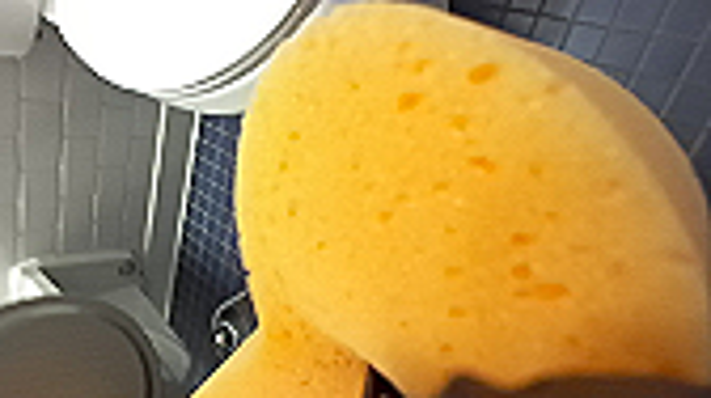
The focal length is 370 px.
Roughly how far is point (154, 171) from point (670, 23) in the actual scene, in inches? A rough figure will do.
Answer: Around 46 inches.
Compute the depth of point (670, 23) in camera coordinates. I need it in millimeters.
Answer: Close to 490 millimeters.
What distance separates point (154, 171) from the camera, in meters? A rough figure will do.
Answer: Point (154, 171) sits about 1.07 meters away.
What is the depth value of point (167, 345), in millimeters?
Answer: Somewhere near 956 millimeters.
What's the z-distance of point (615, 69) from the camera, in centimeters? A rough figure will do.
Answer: Maybe 53 centimeters.
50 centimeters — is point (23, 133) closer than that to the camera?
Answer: no
